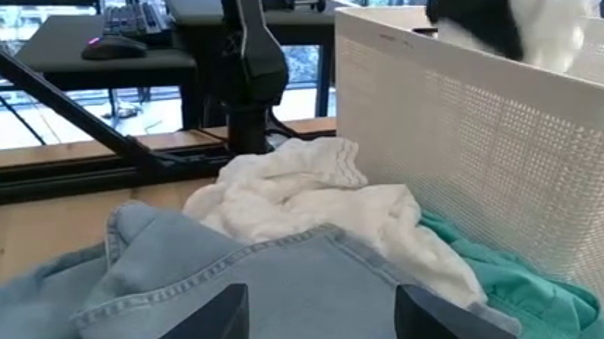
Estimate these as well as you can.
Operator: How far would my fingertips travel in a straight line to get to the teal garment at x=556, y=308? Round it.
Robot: approximately 26 centimetres
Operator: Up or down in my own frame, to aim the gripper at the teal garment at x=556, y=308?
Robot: down
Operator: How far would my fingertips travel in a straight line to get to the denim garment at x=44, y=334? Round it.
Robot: approximately 28 centimetres
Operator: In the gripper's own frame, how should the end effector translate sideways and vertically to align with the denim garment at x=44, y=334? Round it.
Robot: 18 centimetres left / 13 centimetres down
